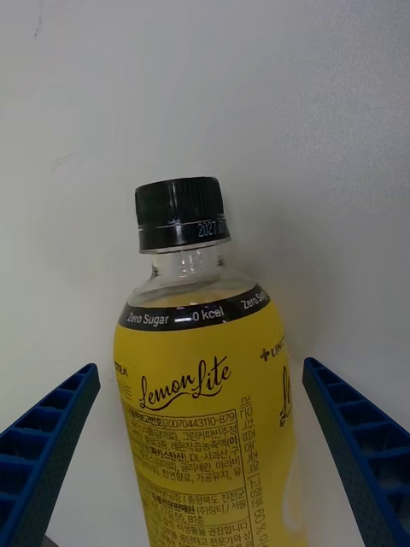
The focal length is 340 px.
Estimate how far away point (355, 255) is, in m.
0.125
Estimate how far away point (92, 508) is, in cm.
22.0
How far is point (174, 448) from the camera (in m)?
0.101
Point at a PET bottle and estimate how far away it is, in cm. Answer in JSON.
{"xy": [206, 411], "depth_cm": 9.6}
